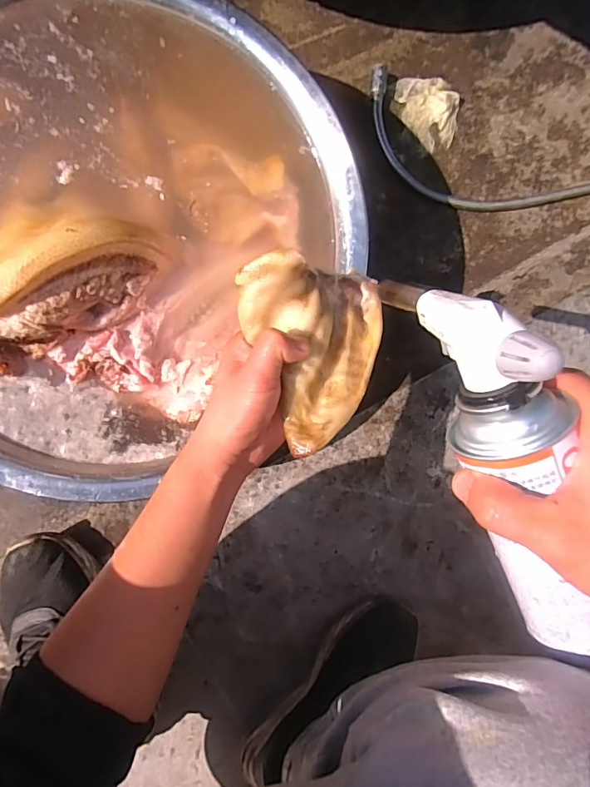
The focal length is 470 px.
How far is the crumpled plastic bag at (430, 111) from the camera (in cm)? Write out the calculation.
Edges: (430, 78), (430, 154)
Physical span ≈ 10.3 cm
Apparent span = 154 - 78 = 76 px
Distance from the camera = focal length × physical span / apparent span = 470 × 10.3 / 76 = 63.7 cm
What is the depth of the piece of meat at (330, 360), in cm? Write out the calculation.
Edges: (295, 251), (295, 457)
Physical span ≈ 15.7 cm
Apparent span = 457 - 251 = 206 px
Distance from the camera = focal length × physical span / apparent span = 470 × 15.7 / 206 = 35.8 cm
